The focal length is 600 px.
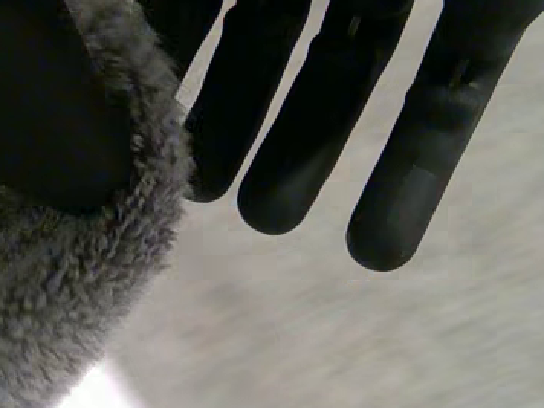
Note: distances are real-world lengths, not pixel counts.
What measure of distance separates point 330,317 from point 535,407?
0.21m

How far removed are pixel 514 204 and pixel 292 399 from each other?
0.950 ft

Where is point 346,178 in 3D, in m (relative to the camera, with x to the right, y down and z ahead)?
(0.070, -0.024, 0.598)

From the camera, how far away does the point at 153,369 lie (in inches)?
25.37

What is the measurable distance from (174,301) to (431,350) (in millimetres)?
264

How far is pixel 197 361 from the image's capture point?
0.64 metres

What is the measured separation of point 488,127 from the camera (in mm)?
579

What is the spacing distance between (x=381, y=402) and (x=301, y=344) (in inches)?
3.92

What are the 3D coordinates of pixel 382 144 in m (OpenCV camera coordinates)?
(0.103, -0.055, 0.590)

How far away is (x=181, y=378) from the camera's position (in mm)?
642

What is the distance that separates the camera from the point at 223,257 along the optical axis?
62.1cm

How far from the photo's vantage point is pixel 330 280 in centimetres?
61.1

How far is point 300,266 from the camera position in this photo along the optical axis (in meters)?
0.61

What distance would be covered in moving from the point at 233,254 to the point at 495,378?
284mm

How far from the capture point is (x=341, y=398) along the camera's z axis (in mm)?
624

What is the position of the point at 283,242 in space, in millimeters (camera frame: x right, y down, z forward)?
(11, 39, 612)

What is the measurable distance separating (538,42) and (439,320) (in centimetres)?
26.6

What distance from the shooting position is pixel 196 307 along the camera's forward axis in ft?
2.07
